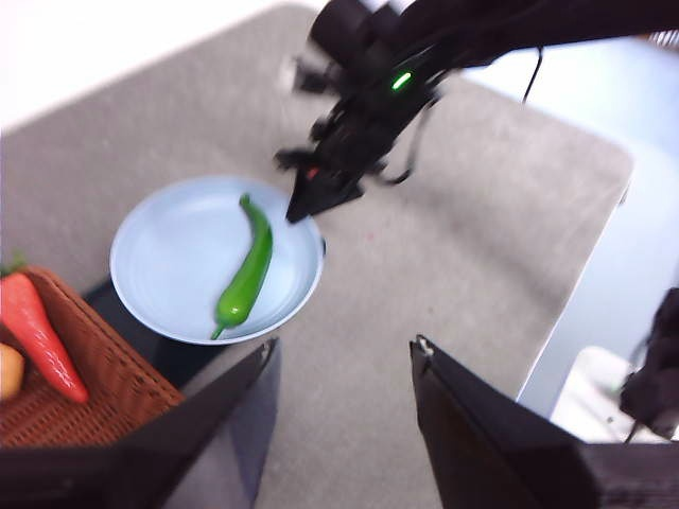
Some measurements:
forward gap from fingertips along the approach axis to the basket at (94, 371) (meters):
0.283
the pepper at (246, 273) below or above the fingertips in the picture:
above
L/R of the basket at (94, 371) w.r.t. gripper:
left
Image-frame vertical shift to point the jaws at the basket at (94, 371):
down
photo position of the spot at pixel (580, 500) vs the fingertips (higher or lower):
lower
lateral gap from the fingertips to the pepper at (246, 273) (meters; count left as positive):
0.117
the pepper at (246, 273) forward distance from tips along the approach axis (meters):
0.402
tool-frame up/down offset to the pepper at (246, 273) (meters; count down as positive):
0.144
